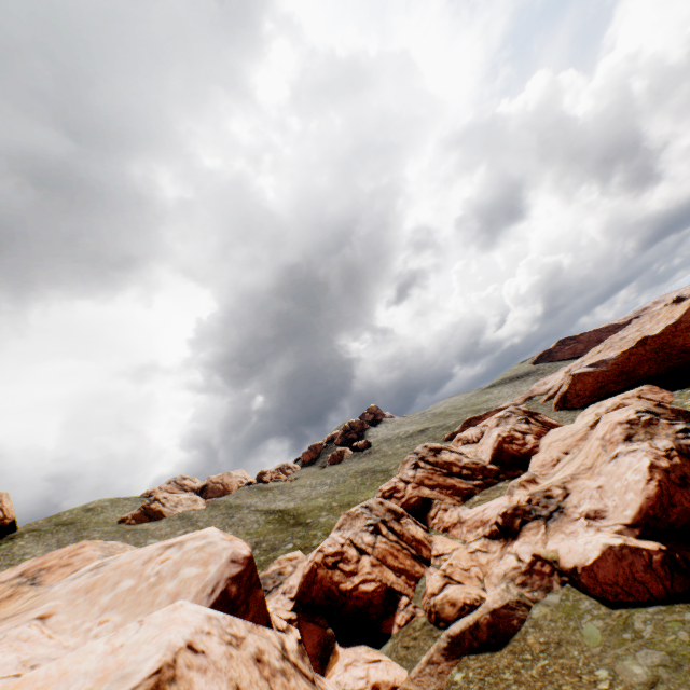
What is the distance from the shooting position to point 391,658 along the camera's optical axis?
77.7 ft

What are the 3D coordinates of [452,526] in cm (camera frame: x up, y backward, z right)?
(-1953, -3709, 1153)

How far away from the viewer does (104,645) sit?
7.20 metres

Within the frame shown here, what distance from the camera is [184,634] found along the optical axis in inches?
294

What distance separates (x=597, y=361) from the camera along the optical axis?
190 feet

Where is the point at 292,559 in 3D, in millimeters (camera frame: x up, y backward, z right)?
(-26150, -42156, -6389)

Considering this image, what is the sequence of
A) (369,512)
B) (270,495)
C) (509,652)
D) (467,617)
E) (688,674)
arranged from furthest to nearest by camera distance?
1. (270,495)
2. (369,512)
3. (467,617)
4. (509,652)
5. (688,674)

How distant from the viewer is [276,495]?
246ft

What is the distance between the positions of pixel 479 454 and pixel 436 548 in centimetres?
2135

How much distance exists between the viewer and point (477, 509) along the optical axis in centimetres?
3694

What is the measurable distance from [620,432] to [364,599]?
25507 millimetres

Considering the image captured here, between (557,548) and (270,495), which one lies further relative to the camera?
(270,495)

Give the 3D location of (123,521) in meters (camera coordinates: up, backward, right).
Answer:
(-39.15, -76.62, -49.21)

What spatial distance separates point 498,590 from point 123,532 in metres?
74.4

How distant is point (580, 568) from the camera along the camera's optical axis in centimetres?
2284

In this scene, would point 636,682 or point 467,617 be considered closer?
point 636,682

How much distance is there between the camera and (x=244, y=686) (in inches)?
283

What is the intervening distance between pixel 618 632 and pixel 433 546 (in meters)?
17.7

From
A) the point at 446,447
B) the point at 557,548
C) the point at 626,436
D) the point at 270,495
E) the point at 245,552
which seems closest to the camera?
the point at 245,552

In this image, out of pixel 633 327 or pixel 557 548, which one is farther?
pixel 633 327

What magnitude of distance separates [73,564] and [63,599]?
4046 millimetres

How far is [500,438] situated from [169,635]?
4841 cm

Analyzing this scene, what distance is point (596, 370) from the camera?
188 feet
